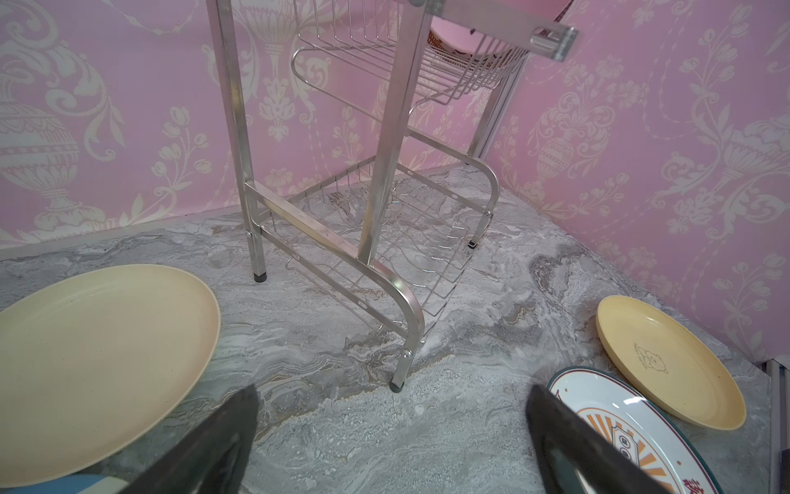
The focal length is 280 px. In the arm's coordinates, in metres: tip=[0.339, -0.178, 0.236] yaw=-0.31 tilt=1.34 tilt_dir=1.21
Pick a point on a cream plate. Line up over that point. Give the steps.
Cream plate: pixel (108, 342)
Going straight down, the gripper lands: below the image
Error right in the image ~ -0.248 m
Error up in the image ~ 0.120 m
Image right, in the arm's axes = (cos(yaw), sin(yaw)) = (cos(-0.31), sin(-0.31)) = (0.952, -0.305)
Image up, in the arm's axes = (-sin(yaw), cos(yaw)) = (0.305, 0.952)
Move = error right * image right + error up * image up = -0.248 * (0.952, -0.305) + 0.120 * (0.305, 0.952) = (-0.199, 0.190) m
Goal = tip + move = (0.339, -0.178) + (-0.199, 0.190) = (0.140, 0.012) m
Distance to move = sqrt((-0.199)**2 + 0.190**2) = 0.275 m
Lined up before moving (within 0.02 m)? 0.275 >= 0.02, so no
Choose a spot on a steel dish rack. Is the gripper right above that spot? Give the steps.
Steel dish rack: pixel (396, 239)
Going straight down, the gripper lands: below the image
Error right in the image ~ 0.062 m
Error up in the image ~ 0.361 m
Image right, in the arm's axes = (cos(yaw), sin(yaw)) = (cos(-0.31), sin(-0.31)) = (0.952, -0.305)
Image up, in the arm's axes = (-sin(yaw), cos(yaw)) = (0.305, 0.952)
Move = error right * image right + error up * image up = 0.062 * (0.952, -0.305) + 0.361 * (0.305, 0.952) = (0.169, 0.325) m
Goal = tip + move = (0.339, -0.178) + (0.169, 0.325) = (0.508, 0.147) m
Distance to move = sqrt(0.169**2 + 0.325**2) = 0.366 m
Lined up (within 0.02 m)? 0.366 >= 0.02, so no
